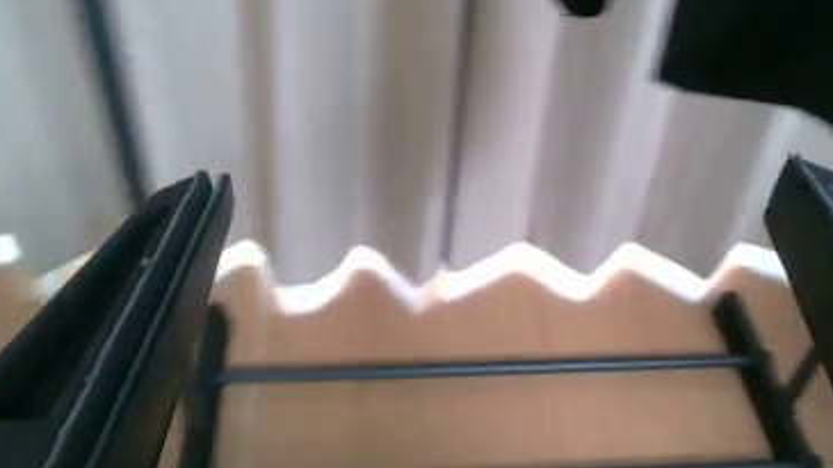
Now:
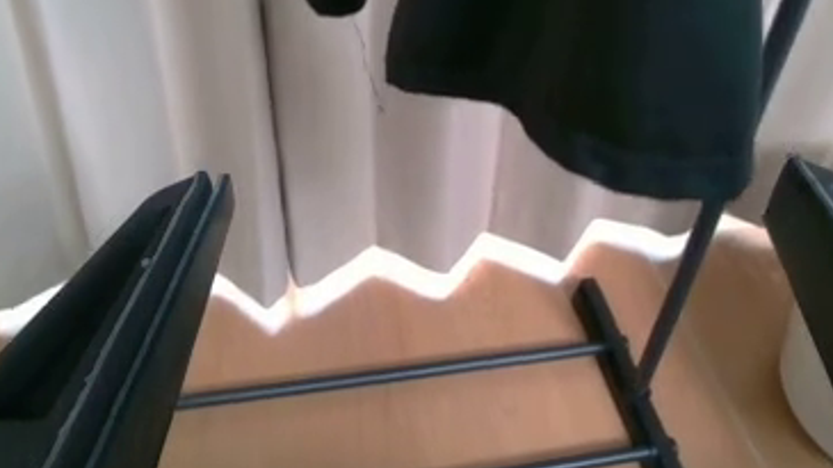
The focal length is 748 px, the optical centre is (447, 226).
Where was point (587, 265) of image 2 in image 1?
[730, 284]
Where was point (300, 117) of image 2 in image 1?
[479, 112]
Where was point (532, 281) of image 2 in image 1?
[672, 294]
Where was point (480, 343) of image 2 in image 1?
[621, 346]
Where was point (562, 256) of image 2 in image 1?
[705, 273]
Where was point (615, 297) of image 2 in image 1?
[759, 315]
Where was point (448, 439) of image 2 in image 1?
[592, 434]
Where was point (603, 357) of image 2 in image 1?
[746, 370]
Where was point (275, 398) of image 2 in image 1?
[426, 377]
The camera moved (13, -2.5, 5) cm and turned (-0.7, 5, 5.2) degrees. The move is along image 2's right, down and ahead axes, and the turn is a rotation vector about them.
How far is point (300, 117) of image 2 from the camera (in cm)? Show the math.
In image 1: (479, 112)
Lens distortion: small
Corrected for the turn = (479, 112) rotated by (0.7, -5, -5.2) degrees = (403, 103)
Parallax in x = 403 - 300 = 103 px
Pixels from centre = 403 - 447 = -44 px
Depth = (focal length × move right - pixels from centre × move ahead) / parallax = (748 × 13 - (-44) × 5) / 103 = (9724 - (-220)) / 103 = 9944 / 103 = 96.5 cm
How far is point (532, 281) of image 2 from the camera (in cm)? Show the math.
In image 1: (672, 294)
Lens distortion: small
Corrected for the turn = (672, 294) rotated by (0.7, -5, -5.2) degrees = (607, 266)
Parallax in x = 607 - 532 = 75 px
Pixels from centre = 607 - 447 = 160 px
Depth = (focal length × move right - pixels from centre × move ahead) / parallax = (748 × 13 - 160 × 5) / 75 = (9724 - 800) / 75 = 8924 / 75 = 119.0 cm
